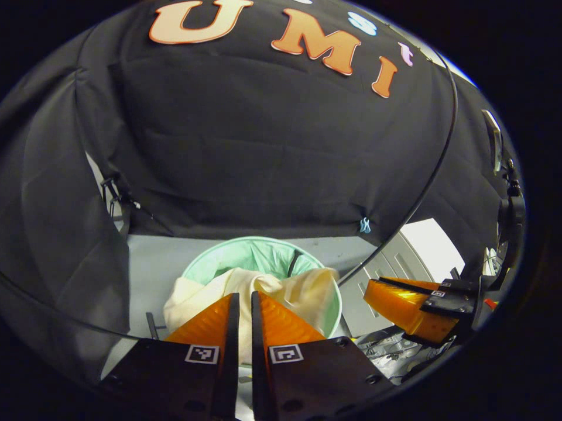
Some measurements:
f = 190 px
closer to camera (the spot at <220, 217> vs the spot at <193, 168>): The spot at <193, 168>.
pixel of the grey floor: <151, 257>
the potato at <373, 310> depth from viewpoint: Potato not found.
